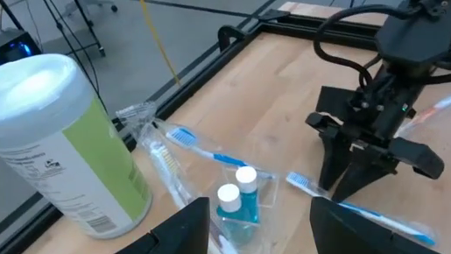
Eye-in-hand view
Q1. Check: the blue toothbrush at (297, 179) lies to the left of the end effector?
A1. nope

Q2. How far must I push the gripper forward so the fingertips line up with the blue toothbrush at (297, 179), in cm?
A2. 26.6 centimetres

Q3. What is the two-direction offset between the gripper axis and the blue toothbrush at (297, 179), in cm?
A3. right 7.9 centimetres and down 11.0 centimetres

